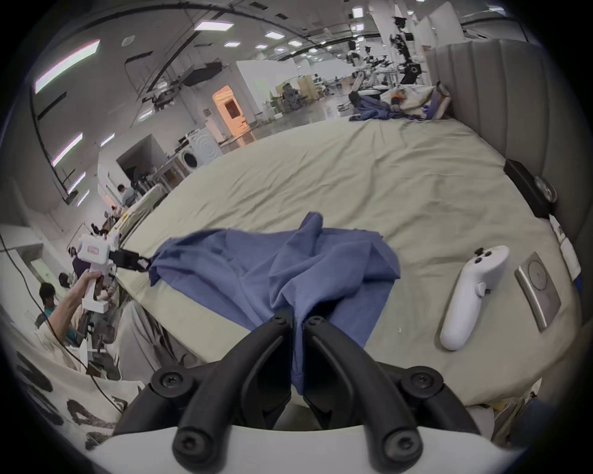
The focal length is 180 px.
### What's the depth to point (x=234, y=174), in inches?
27.1 in.

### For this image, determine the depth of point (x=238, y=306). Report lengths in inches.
Approximately 8.8 in.

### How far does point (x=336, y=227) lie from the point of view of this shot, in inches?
About 10.9 in from the camera.

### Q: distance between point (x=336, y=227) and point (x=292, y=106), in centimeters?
The distance is about 716.0 cm.

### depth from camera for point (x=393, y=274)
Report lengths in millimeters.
Its depth is about 173 mm.

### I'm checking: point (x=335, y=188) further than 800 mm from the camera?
nope

